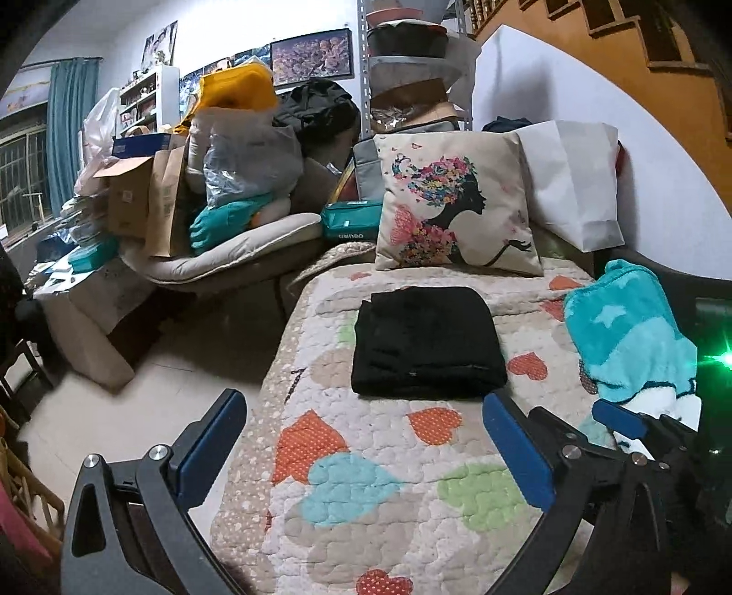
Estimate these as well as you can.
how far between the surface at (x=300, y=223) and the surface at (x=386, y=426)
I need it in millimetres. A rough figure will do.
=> Approx. 519 millimeters.
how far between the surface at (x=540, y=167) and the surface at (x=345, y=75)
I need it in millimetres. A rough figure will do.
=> Approx. 1999 millimeters.
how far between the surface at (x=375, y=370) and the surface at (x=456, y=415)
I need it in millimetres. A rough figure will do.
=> Approx. 113 millimeters.
